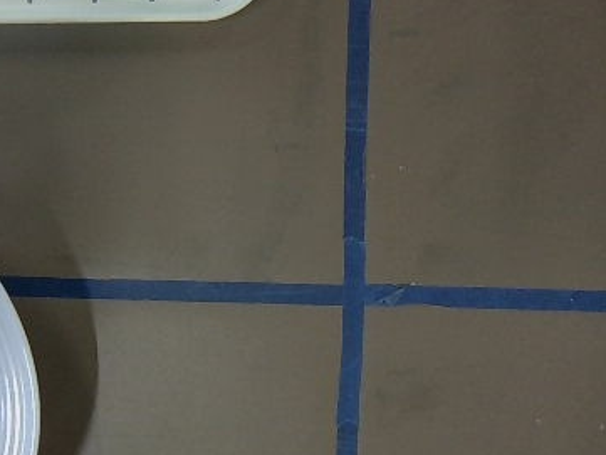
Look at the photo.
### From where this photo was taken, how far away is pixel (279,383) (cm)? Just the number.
36.8

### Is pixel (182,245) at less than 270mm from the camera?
no

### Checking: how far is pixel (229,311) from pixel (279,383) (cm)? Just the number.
4.2

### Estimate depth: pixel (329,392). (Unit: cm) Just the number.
36.8

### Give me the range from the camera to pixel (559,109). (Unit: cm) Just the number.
35.5

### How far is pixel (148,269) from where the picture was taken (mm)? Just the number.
363

